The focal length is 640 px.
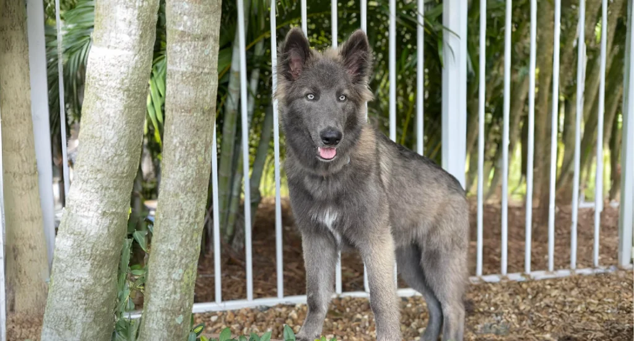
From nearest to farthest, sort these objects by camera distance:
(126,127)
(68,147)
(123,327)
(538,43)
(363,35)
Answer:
(126,127) < (123,327) < (363,35) < (68,147) < (538,43)

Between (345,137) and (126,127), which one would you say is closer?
(126,127)

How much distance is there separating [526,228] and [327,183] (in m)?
2.31

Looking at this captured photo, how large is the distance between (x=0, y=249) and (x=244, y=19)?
216 cm

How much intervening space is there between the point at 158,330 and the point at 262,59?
2836 mm

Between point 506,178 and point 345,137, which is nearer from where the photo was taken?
point 345,137

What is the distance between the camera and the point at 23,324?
12.1 feet

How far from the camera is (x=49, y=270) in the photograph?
3.93m

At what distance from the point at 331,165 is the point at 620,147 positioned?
4368 mm

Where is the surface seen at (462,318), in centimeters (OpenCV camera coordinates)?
(85, 86, 371)

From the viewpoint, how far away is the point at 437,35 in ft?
14.8

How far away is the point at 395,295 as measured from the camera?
10.7ft

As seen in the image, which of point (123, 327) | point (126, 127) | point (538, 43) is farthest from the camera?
point (538, 43)

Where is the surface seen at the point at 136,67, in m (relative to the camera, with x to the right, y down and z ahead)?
(-0.60, -0.34, 2.12)

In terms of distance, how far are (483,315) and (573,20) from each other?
2902mm

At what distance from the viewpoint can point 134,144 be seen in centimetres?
218

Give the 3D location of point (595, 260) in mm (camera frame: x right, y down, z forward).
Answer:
(2217, 718, 5062)

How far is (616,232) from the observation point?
6.24 meters

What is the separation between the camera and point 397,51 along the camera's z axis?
5.58 meters

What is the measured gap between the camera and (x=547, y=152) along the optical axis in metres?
5.95

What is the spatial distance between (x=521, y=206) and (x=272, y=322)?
4.12 meters

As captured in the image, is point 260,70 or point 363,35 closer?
point 363,35

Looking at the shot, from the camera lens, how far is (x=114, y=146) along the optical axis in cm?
212
